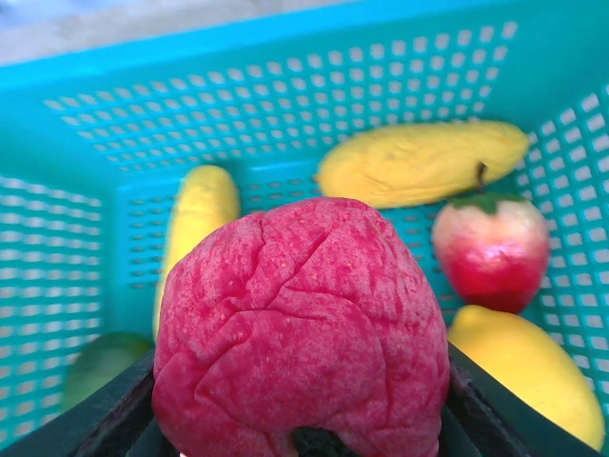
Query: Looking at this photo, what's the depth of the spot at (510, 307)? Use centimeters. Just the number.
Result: 21
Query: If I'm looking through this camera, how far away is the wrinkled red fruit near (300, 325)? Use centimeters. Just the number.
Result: 7
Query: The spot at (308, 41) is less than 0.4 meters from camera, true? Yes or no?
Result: yes
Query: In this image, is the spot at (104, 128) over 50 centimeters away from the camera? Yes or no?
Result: no
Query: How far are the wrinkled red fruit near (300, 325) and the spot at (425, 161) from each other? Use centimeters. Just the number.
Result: 17
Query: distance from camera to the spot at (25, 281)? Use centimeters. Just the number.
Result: 22
